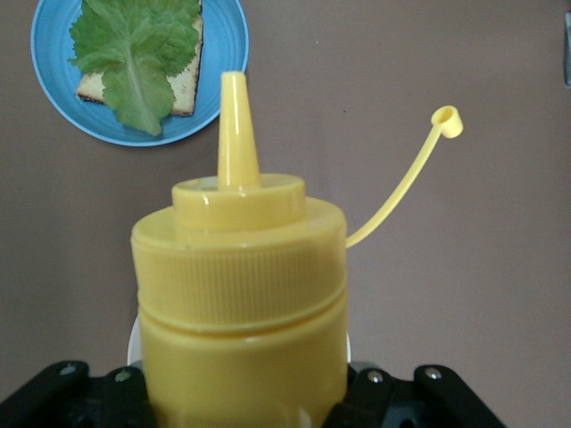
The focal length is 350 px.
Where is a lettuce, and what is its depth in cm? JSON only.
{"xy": [139, 42], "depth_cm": 30.8}
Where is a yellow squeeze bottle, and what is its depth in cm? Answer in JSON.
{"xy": [241, 267], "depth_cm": 7.2}
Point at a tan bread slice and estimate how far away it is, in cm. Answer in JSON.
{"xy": [185, 82], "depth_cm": 32.5}
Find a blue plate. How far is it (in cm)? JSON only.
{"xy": [227, 40], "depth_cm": 33.4}
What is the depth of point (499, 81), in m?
0.365
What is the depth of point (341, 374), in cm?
10.0
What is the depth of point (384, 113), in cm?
35.4
